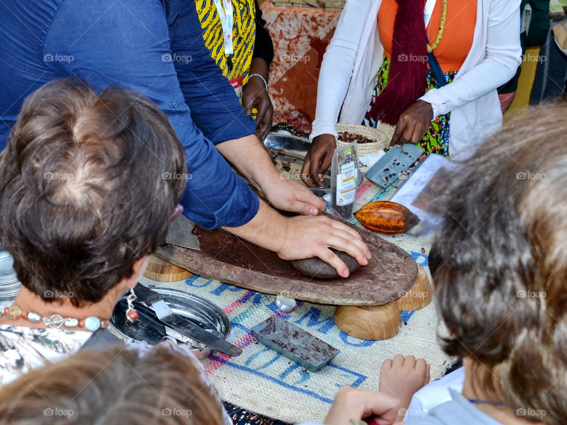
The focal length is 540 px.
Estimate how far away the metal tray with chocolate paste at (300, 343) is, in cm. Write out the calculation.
Endpoints: (259, 323), (329, 363)
Real size ≈ 21.0 cm
Size in pixels = sqrt((329 - 259)^2 + (363 - 323)^2) = 81 px
Depth = focal length * real size / size in pixels = 540 * 21.0 / 81 = 140.0 cm
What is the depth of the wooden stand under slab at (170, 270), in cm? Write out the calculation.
Endpoints: (151, 257), (191, 275)
Real size ≈ 13.9 cm
Size in pixels = sqrt((191 - 151)^2 + (275 - 257)^2) = 44 px
Depth = focal length * real size / size in pixels = 540 * 13.9 / 44 = 170.6 cm
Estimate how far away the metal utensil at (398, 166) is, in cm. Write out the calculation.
Endpoints: (373, 183), (414, 144)
Real size ≈ 23.6 cm
Size in pixels = sqrt((414 - 373)^2 + (183 - 144)^2) = 57 px
Depth = focal length * real size / size in pixels = 540 * 23.6 / 57 = 223.6 cm
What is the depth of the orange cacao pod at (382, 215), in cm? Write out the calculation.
Endpoints: (355, 212), (417, 224)
Real size ≈ 22.3 cm
Size in pixels = sqrt((417 - 355)^2 + (224 - 212)^2) = 63 px
Depth = focal length * real size / size in pixels = 540 * 22.3 / 63 = 191.1 cm
